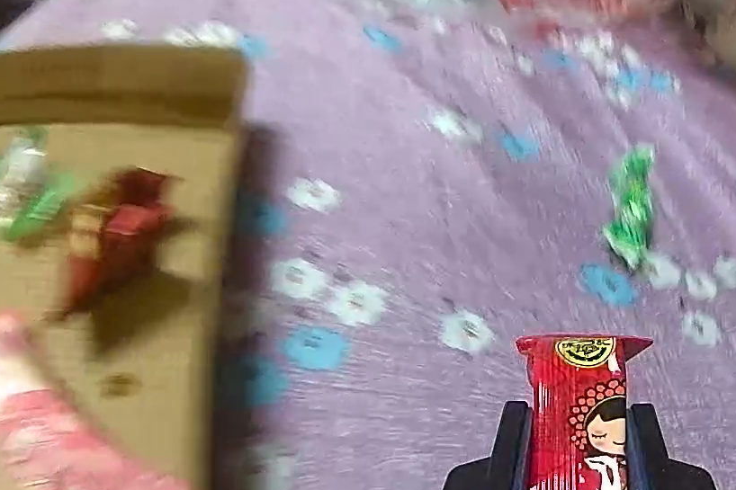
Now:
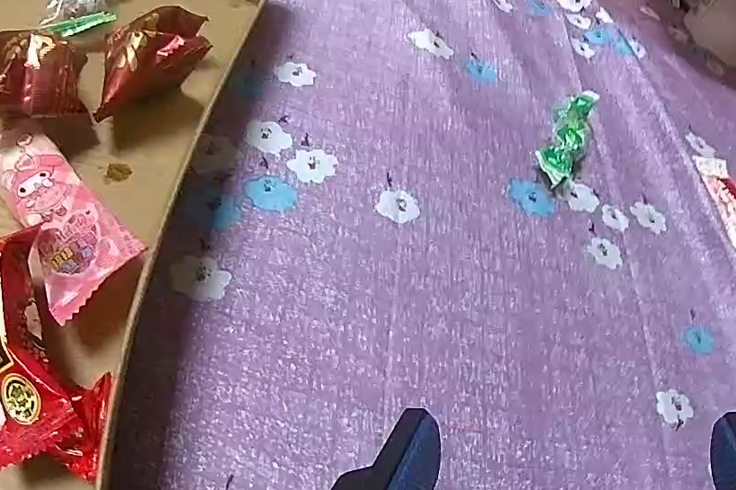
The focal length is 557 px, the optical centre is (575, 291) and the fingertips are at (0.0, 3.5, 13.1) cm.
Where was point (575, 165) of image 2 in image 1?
[647, 235]
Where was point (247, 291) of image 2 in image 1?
[316, 476]
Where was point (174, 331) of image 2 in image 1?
out of view
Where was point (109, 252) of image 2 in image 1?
out of view
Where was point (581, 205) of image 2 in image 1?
[664, 280]
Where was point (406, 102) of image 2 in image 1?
[445, 202]
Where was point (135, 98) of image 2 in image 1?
[110, 285]
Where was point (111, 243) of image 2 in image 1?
out of view
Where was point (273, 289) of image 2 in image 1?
[345, 468]
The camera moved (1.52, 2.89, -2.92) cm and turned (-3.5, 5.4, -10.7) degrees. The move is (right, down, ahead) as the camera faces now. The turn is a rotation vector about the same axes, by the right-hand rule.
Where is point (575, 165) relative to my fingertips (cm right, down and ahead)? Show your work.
Same point in image 1: (647, 235)
Lens distortion: small
Without the rotation = (647, 235) rotated by (3.5, -5.4, 10.7) degrees = (607, 211)
Parallax in y = 211 - 165 = 46 px
Pixels from centre = 211 - 291 = -80 px
Depth = (focal length · move down - pixels from centre · move ahead) / parallax = (557 · 2.89 - (-80) · (-2.92)) / 46 = (1609.73 - 233.6) / 46 = 1376.13 / 46 = 29.9 cm
Right of the camera = (x - centre x) · depth / focal length = (575 - 575) · 29.9 / 557 = 0.0 cm
Down from the camera = (y - centre y) · depth / focal length = (165 - 291) · 29.9 / 557 = -6.8 cm
Offset = (right, down, depth) - fingertips = (0.0, -6.8, 29.9) - (0.0, 3.5, 13.1) = (0.0, -10.3, 16.8) cm
Is that point where the fingertips would close? no
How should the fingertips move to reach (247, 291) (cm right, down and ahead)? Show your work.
Same point in image 1: (316, 476)
Lens distortion: too large to triangulate
Estimated depth ≈ 16.5 cm
Right of the camera ≈ -11.1 cm
Down from the camera ≈ 0.0 cm
Offset = (right, down, depth) - fingertips = (-11.1, 0.0, 16.5) - (0.0, 3.5, 13.1) = (-11.1, -3.5, 3.4) cm
Is that point where the fingertips would close? no
